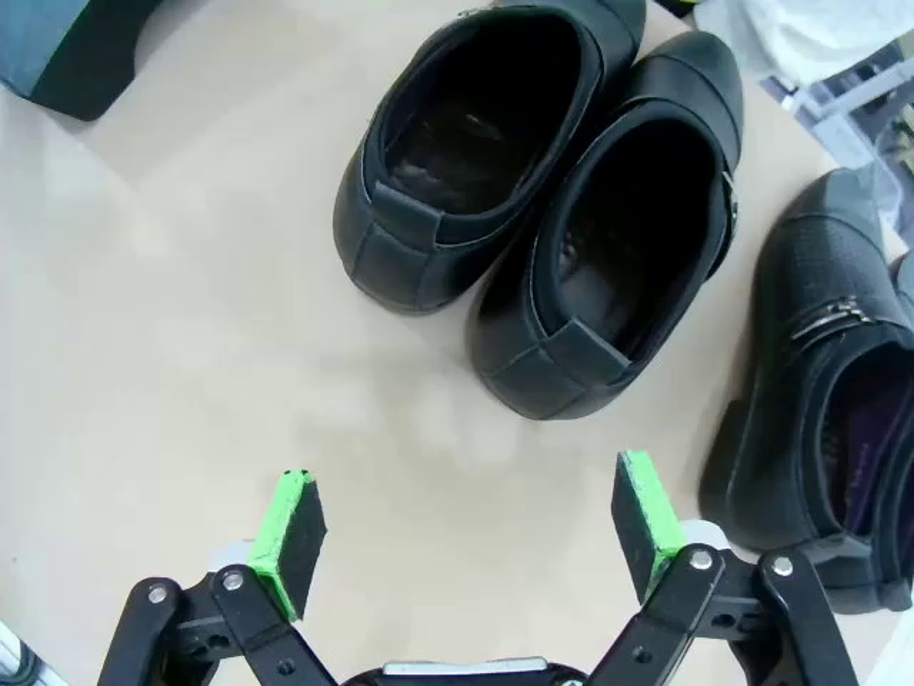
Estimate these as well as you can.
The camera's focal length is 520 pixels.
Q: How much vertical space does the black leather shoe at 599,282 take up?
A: ~101 mm
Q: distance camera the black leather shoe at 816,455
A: ~187 mm
